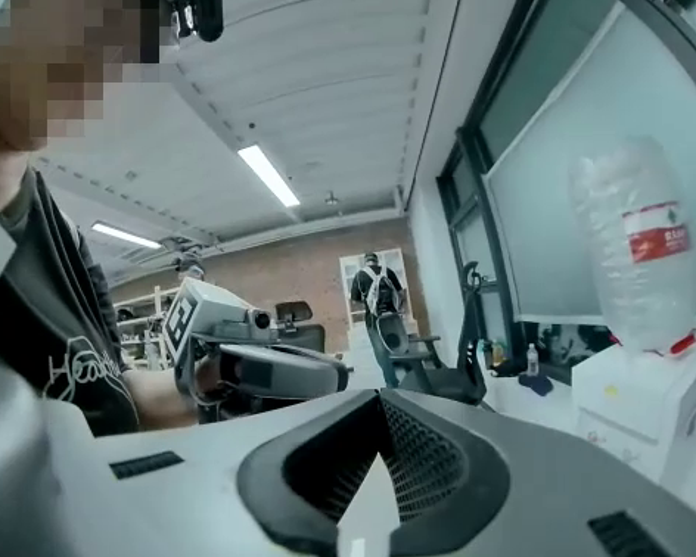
Estimate depth: the point at <354, 248>. Use mm. Roughly is fine.
3941 millimetres
What depth would a depth sensor at the camera report for the point at <418, 380> in mm? Roughly is fine.
1118 millimetres
Could you tell me how far apart the point at <534, 181> and the point at <381, 158> really are in mm? Roughly is fine.
2022 millimetres
how far is the point at <581, 240> from the point at <499, 335> in real life
Use mm. Roughly is fine.
1391 millimetres
i need the depth for the point at <499, 335>
Use mm. Roughly is fine.
1885 millimetres
So how far away from us is the point at <581, 240> in this picture in mm? Roughly is fine.
778 millimetres
When you look at this photo, can you tell me which of the two, the point at <534, 181> or the point at <381, 158>, is positioned farther away from the camera that took it?
the point at <381, 158>
Estimate the camera's range to the point at <425, 398>. Use mm. Roughly is fine.
89 millimetres
